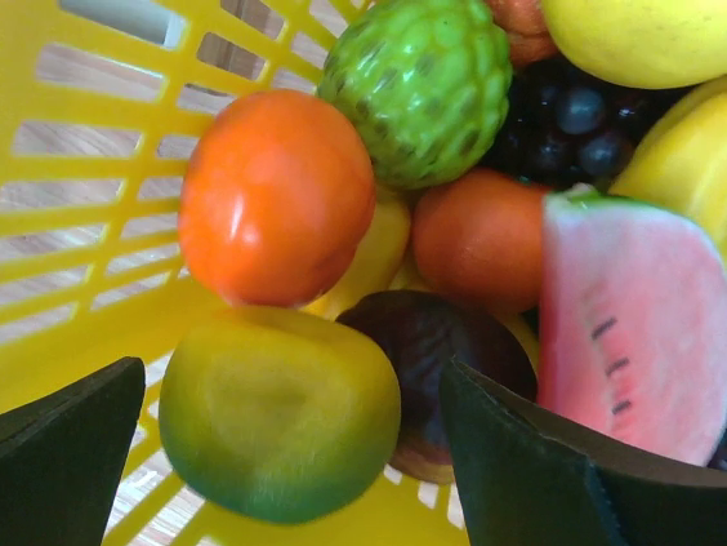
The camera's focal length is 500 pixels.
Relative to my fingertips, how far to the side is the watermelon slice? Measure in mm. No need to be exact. 102 mm to the right, roughly.
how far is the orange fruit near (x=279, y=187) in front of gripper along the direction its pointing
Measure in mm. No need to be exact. Something like 41 mm.
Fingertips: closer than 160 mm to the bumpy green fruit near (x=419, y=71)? Yes.
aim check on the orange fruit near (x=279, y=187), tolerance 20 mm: No.
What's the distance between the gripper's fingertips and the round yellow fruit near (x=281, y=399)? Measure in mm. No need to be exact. approx 20 mm
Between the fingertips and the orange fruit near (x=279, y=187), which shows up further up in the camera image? The orange fruit near (x=279, y=187) is further up in the camera image.
